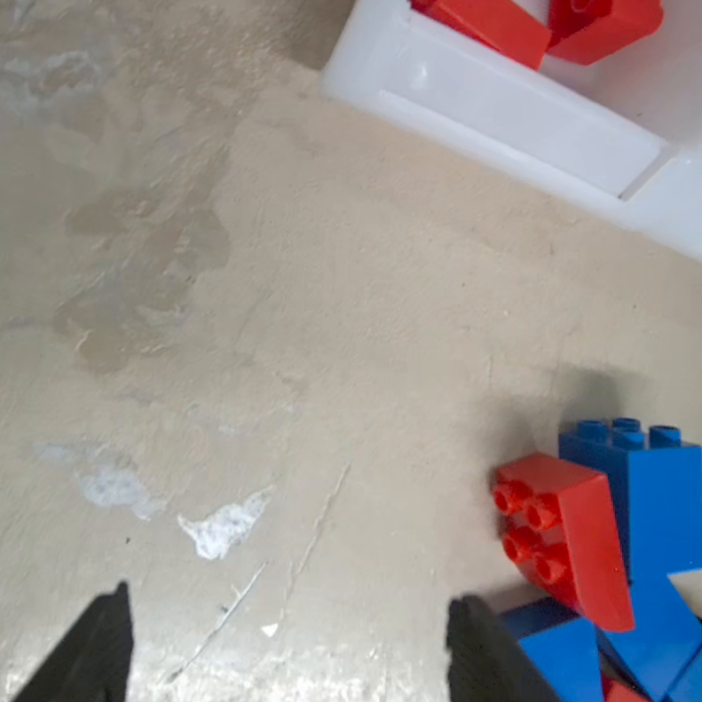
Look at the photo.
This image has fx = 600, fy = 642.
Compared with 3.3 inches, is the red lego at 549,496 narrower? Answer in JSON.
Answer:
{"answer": true}
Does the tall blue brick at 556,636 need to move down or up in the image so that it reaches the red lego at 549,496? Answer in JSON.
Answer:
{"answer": "up"}
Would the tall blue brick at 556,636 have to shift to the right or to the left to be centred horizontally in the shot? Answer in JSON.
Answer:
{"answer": "left"}
